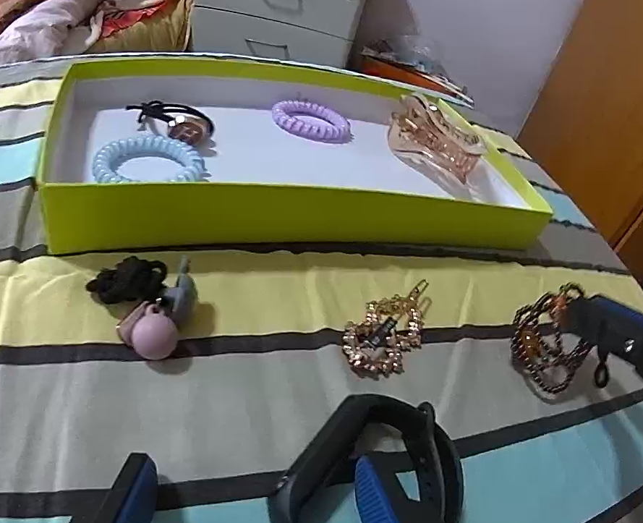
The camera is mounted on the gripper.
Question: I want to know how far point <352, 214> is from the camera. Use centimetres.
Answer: I'd estimate 19.6 centimetres.

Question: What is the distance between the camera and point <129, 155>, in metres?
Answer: Roughly 0.212 metres from the viewpoint.

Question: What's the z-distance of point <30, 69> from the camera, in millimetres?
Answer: Roughly 288 millimetres from the viewpoint.

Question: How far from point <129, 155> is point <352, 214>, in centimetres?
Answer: Straight line: 11.7 centimetres.

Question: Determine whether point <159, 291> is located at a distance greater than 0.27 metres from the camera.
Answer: no

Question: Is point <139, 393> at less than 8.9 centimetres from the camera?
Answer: no

